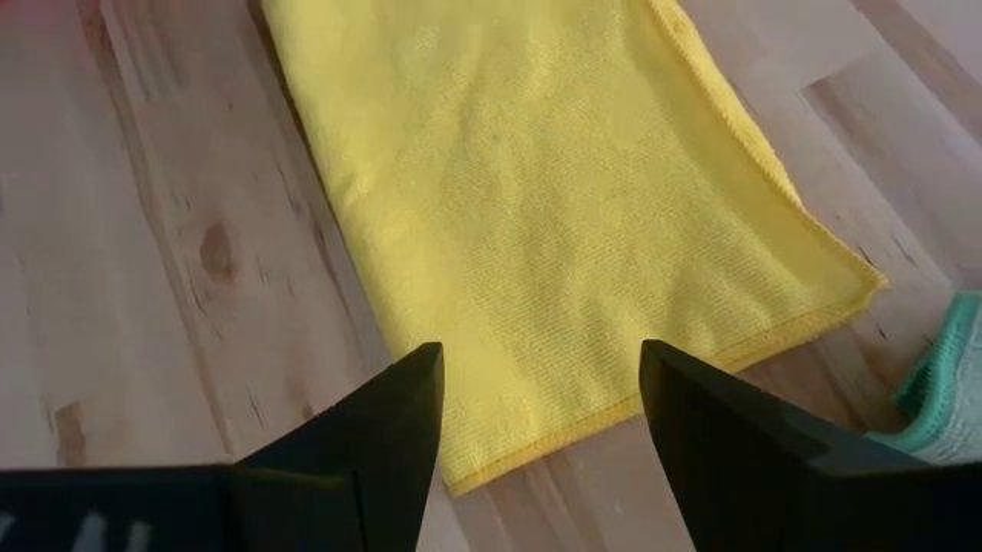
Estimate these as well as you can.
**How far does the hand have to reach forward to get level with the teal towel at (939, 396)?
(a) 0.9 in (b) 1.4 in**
(b)

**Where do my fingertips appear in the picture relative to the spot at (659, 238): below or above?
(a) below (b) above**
(a)

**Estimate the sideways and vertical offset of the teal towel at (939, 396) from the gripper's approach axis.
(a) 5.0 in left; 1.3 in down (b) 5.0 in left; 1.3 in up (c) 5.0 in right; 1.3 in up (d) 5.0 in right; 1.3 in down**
(d)

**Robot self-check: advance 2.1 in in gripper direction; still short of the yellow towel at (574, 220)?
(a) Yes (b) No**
(a)

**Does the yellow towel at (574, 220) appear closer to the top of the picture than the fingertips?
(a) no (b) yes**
(b)

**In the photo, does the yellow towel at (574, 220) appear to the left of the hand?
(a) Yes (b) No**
(b)

